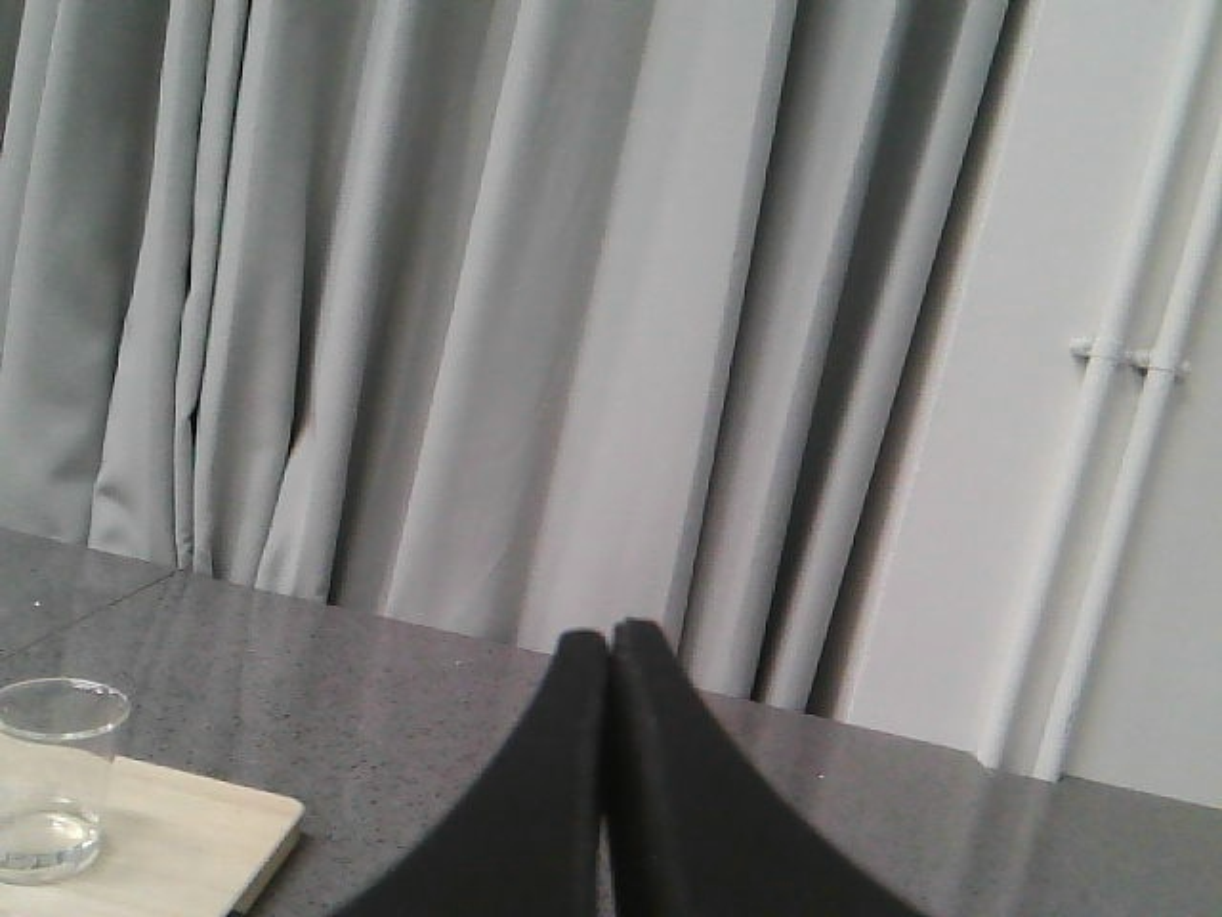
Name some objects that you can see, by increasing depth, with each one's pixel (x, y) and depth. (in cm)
clear glass cup: [58, 736], 33.7 cm
wooden cutting board: [176, 843], 39.0 cm
white pipe: [1108, 350], 72.3 cm
gray curtain: [524, 321], 75.8 cm
white pipe: [1064, 686], 76.2 cm

